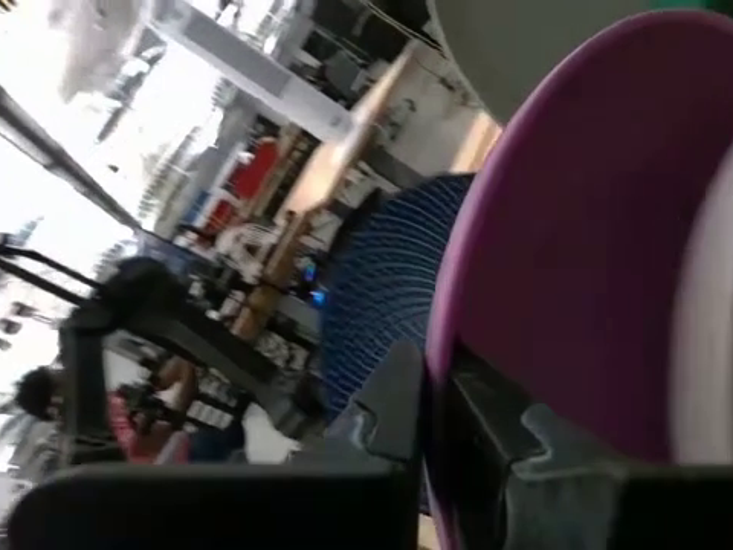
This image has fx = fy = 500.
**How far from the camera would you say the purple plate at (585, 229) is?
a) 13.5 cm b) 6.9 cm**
a) 13.5 cm

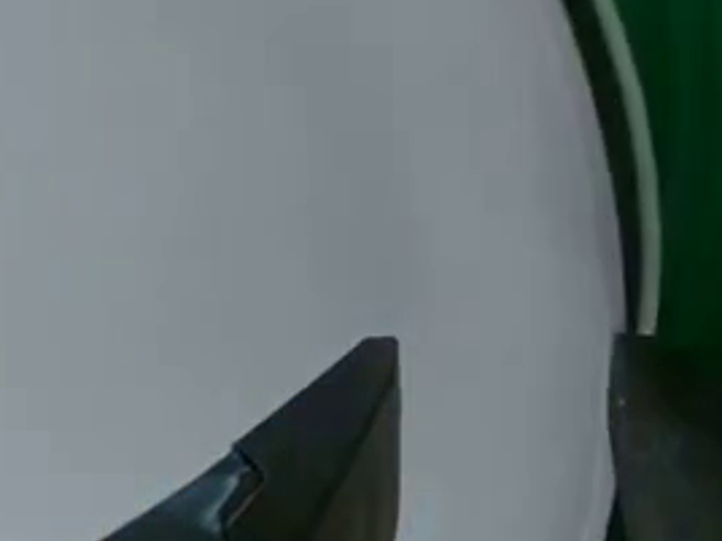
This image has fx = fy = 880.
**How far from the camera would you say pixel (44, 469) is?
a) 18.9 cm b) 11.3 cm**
a) 18.9 cm

